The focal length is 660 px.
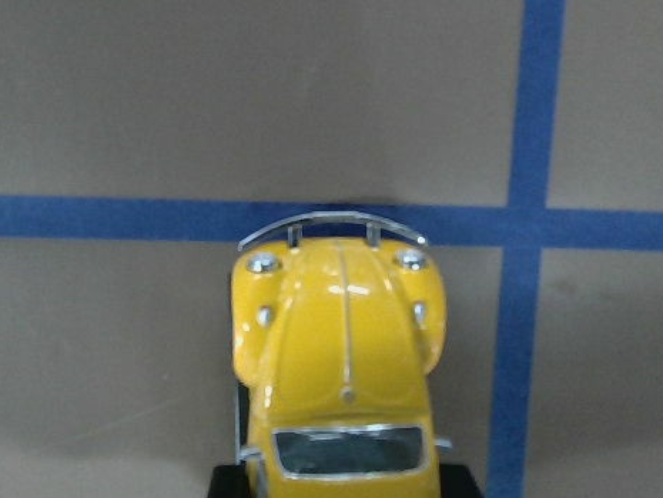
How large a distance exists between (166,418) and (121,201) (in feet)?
0.185

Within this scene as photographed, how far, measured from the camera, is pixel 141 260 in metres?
0.161

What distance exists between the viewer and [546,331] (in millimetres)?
175

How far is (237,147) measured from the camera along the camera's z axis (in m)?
0.160

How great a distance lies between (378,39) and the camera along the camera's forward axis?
16.0 cm

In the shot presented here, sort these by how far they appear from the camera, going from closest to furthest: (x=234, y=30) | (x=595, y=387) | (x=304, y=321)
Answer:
(x=304, y=321)
(x=234, y=30)
(x=595, y=387)

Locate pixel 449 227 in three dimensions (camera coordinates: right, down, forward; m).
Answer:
(0.030, -0.005, 0.168)

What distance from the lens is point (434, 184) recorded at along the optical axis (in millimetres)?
166

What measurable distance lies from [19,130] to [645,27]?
0.154 m

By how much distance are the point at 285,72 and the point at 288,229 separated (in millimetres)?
38

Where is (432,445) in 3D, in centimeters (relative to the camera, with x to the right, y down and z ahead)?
(2.0, 4.0, 13.4)

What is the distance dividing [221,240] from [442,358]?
0.213ft

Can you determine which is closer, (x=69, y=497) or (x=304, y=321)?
(x=304, y=321)

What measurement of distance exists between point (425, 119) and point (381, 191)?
0.021 meters

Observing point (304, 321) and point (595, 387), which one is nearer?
point (304, 321)

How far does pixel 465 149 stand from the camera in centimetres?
16.6

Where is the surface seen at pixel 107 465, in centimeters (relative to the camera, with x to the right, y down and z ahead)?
(-5.8, 5.6, 16.7)

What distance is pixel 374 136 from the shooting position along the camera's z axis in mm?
163

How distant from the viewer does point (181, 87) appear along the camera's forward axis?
0.513 ft

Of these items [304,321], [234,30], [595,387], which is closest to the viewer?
[304,321]

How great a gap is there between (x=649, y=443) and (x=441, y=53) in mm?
119

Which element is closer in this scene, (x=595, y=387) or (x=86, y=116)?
(x=86, y=116)

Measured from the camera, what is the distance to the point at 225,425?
0.555 feet
